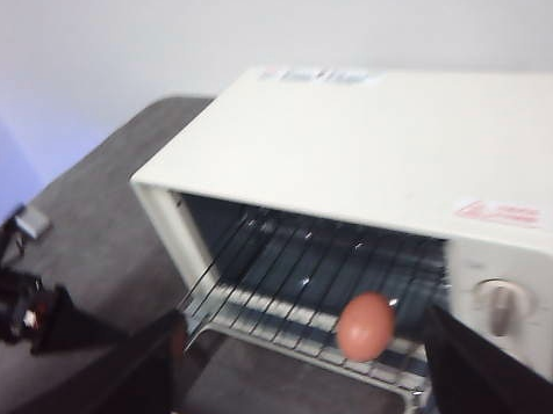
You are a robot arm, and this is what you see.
wrist view, fingers at the egg, up or down?
down
teleop check: sideways distance from claw to the oven? Report lengths in cm. Leave out the unit. Positive means right.
1.2
The gripper needs to line up with the egg; what side-to-side move does that take? Report lengths in cm. Leave out the unit. Positive means right.
5.0
